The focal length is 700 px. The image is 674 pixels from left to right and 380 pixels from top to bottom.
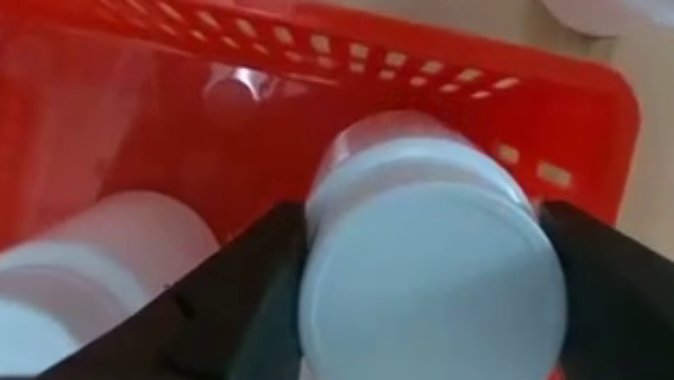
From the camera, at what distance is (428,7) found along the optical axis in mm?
168

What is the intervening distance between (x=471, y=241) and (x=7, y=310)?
0.246 feet

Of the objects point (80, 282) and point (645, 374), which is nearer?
point (645, 374)

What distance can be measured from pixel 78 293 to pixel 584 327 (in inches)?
3.27

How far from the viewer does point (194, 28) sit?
0.140m

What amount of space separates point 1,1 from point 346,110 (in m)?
0.081

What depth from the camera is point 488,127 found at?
0.159 metres

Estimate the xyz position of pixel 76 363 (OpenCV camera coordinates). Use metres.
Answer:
(-0.022, 0.015, 0.063)

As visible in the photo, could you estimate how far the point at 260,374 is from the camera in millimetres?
76

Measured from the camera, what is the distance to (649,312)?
7.3cm

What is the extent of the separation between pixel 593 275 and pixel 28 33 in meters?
0.142

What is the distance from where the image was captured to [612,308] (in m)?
0.081

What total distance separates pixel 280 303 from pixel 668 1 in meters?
0.080

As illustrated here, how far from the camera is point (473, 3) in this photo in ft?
0.547

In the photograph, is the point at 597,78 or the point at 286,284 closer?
the point at 286,284

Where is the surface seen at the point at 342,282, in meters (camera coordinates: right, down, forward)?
(0.001, 0.012, 0.094)

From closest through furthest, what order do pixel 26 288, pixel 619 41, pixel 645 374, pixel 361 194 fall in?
pixel 645 374
pixel 361 194
pixel 26 288
pixel 619 41

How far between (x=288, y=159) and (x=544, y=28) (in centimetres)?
7.1

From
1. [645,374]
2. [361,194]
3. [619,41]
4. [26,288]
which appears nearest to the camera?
[645,374]

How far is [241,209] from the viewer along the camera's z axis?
0.578 ft

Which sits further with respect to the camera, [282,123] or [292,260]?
[282,123]

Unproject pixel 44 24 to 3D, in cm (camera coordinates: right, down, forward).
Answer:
(-7.0, -4.0, 16.8)

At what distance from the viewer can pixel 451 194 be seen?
0.300 ft
